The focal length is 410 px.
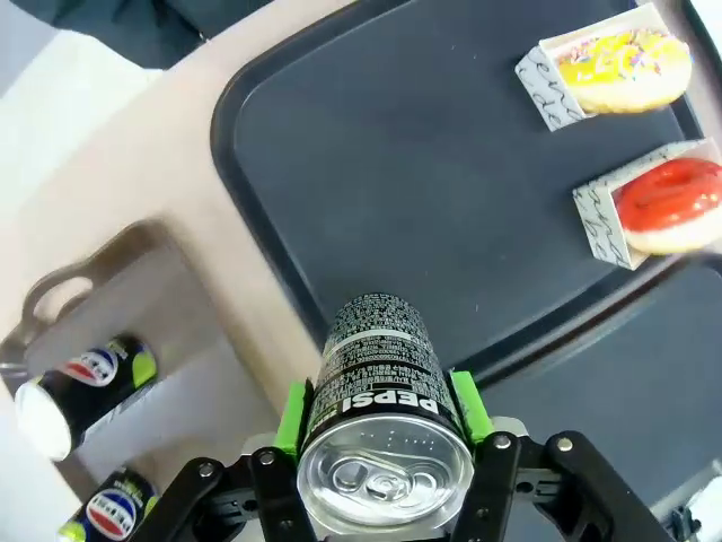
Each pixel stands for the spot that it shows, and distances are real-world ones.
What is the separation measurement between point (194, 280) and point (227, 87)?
143 millimetres

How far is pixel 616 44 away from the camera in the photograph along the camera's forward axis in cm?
17.3

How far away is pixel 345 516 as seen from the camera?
0.103 metres

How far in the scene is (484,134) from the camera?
25.8 cm

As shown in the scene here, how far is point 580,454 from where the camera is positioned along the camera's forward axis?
9.2 cm

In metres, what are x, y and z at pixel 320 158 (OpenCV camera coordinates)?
(-0.027, -0.079, 0.268)

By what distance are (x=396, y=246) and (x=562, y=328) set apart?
139 mm

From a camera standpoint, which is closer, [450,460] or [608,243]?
[450,460]

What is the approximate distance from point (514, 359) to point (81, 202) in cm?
37.1

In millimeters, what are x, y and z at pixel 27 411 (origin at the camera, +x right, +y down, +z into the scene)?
(-207, 84, 184)

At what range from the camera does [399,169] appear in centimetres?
26.6

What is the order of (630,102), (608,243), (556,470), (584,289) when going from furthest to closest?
(584,289)
(608,243)
(630,102)
(556,470)

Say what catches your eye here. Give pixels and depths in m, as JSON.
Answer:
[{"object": "can", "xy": [384, 388], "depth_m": 0.115}]

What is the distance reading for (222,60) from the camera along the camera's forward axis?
0.259m

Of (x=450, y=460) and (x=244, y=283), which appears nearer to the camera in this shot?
(x=450, y=460)

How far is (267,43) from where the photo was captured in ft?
0.836

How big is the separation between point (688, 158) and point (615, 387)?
19.1 cm

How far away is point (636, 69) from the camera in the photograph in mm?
166
